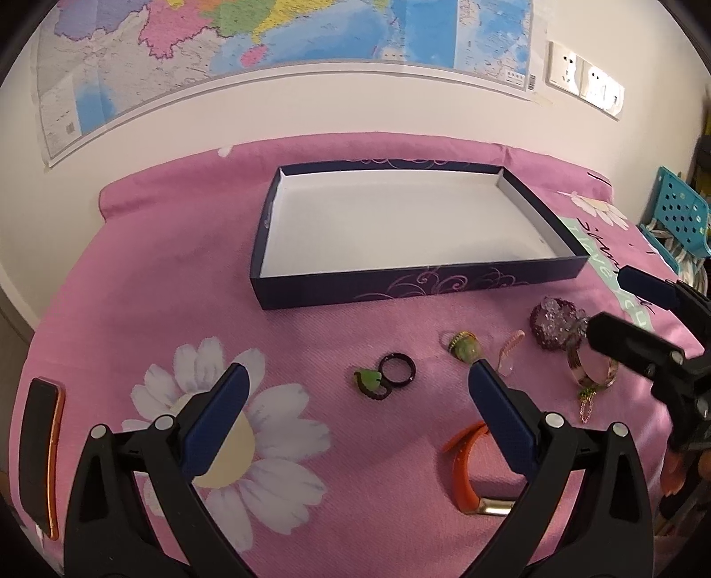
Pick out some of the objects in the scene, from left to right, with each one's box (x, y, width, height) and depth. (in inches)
green stone ring: [354, 368, 38, 33], 5.6 in
green stone ring: [447, 331, 36, 34], 6.2 in
pink hair clip: [497, 330, 29, 47], 6.1 in

